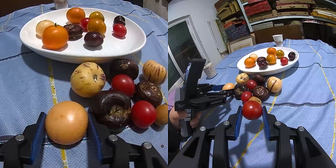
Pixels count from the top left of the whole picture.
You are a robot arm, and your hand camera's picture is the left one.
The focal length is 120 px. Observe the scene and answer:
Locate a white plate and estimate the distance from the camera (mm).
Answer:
(116, 50), 201 mm

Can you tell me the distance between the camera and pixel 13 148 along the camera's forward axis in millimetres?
58

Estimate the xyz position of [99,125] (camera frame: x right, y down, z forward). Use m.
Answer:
(0.014, 0.035, 0.097)

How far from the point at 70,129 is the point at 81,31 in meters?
0.186

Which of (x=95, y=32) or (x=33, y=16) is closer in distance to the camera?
(x=95, y=32)

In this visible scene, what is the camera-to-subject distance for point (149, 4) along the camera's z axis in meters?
1.217

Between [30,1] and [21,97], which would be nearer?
[21,97]

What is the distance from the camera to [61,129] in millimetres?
94

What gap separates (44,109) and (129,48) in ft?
0.576

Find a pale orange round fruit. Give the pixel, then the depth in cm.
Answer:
(66, 122), 9.6 cm

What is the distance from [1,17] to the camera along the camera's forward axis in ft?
1.347

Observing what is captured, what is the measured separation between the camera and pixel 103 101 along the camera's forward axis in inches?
4.47

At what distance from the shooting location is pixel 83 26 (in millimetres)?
236

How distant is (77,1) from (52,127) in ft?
1.958

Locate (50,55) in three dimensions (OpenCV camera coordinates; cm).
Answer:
(-4.4, -3.8, 15.1)

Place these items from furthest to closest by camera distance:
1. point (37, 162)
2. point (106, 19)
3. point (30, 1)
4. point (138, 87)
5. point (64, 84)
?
point (30, 1) > point (106, 19) > point (64, 84) > point (138, 87) > point (37, 162)

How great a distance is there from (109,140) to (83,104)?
0.228ft

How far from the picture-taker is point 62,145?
10.8 cm

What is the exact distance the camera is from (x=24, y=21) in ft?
1.078
